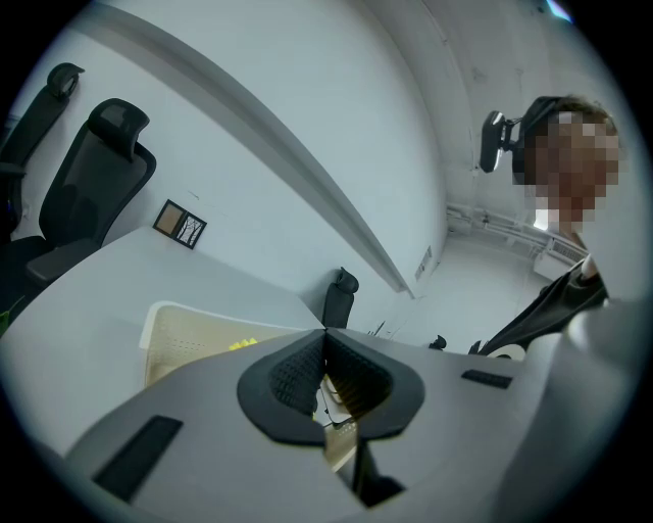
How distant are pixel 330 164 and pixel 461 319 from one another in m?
2.967

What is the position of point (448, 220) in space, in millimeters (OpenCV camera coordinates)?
(2289, -737, 2407)

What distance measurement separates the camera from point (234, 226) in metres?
0.715

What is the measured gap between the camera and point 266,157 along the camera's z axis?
67.6cm

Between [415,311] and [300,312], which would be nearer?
[300,312]

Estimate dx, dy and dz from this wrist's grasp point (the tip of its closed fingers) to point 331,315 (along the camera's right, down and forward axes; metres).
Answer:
(0.027, 0.357, 0.984)

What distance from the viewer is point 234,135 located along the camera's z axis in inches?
21.32

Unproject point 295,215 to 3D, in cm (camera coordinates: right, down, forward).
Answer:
(-18.6, -26.7, 89.6)

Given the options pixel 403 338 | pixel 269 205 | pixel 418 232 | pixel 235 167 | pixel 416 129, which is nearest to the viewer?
pixel 235 167

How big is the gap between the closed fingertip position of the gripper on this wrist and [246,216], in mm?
804

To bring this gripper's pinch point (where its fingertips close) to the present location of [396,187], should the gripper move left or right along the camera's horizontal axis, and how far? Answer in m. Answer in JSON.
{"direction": "right", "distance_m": 0.577}

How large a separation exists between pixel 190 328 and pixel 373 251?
149.3 centimetres

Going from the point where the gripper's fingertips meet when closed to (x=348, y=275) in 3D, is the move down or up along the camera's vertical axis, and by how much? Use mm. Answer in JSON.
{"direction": "down", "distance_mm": 78}

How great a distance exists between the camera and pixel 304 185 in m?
0.855

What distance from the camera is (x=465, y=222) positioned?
2136 mm

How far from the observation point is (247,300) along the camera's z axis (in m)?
0.591

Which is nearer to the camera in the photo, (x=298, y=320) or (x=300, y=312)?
(x=298, y=320)

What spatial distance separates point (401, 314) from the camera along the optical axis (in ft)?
8.373

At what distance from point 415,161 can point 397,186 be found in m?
0.430

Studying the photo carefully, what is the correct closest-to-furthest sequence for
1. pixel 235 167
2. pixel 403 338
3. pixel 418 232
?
pixel 235 167 → pixel 418 232 → pixel 403 338

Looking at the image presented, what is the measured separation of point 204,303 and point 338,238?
3.114 feet

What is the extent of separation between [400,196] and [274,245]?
1126mm

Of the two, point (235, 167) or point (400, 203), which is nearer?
point (235, 167)

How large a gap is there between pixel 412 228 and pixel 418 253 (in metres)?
0.540

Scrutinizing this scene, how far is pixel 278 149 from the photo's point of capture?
27.12 inches

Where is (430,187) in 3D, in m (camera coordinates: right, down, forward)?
(1.253, -0.870, 1.561)

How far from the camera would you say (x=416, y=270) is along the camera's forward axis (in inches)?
82.16
